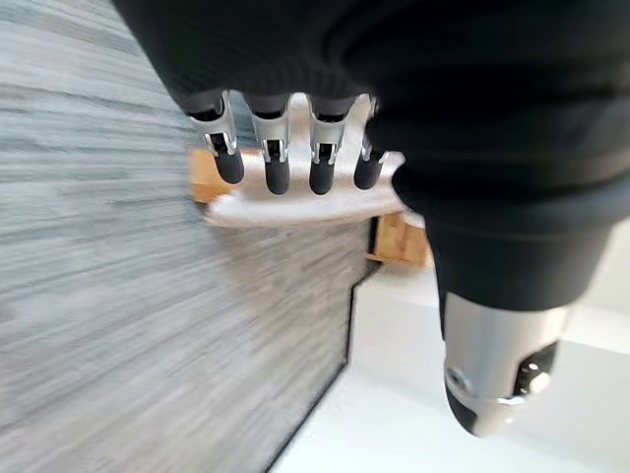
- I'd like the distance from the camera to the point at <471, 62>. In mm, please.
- 51 millimeters
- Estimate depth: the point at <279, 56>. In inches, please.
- 2.7 inches
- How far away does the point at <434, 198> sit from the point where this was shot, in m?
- 0.072 meters
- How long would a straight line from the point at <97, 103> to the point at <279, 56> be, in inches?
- 25.3 inches
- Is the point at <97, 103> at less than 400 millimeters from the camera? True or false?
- false
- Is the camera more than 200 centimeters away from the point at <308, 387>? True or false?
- false
